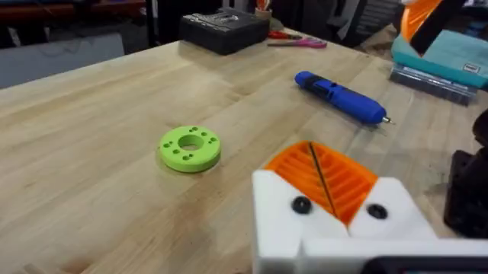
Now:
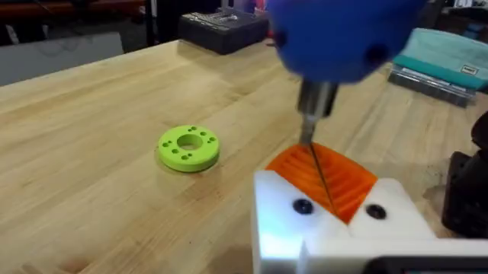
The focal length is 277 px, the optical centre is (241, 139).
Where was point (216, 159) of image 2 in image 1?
[218, 159]
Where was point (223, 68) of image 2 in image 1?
[223, 69]
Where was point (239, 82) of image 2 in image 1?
[240, 82]
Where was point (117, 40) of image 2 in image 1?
[118, 42]
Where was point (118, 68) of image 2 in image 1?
[119, 70]
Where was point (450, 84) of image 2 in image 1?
[451, 82]
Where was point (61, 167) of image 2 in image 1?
[63, 168]
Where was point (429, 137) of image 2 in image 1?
[431, 136]
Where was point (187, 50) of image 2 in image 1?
[188, 51]
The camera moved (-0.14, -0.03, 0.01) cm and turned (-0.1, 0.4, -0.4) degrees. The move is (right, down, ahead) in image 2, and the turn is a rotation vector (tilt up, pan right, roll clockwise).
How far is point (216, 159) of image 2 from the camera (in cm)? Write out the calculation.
Same point in image 1: (218, 159)
Lens distortion: small
Corrected for the turn = (218, 159) rotated by (0.1, -0.4, 0.4) degrees = (216, 158)
Shift in y = 158 - 159 = -1 px, too small to triangulate
Depth ≈ 40.7 cm
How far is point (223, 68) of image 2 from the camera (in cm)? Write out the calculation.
Same point in image 1: (223, 69)
Lens distortion: small
Corrected for the turn = (223, 69) rotated by (0.1, -0.4, 0.4) degrees = (222, 68)
Shift in x = 222 - 223 = -1 px, too small to triangulate
Depth ≈ 66.1 cm
